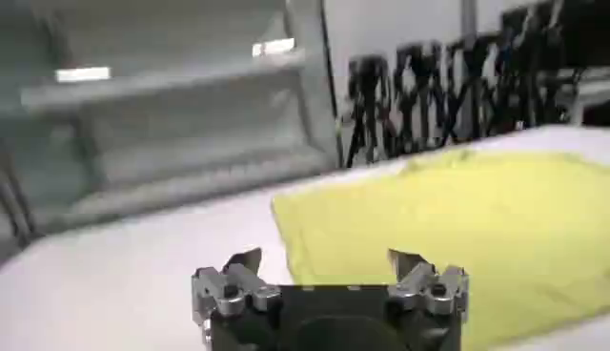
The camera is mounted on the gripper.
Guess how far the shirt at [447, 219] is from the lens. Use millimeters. 442 millimetres
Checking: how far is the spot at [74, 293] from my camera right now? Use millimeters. 404 millimetres
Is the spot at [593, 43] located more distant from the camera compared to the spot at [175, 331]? yes
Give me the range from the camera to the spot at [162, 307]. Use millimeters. 349 millimetres
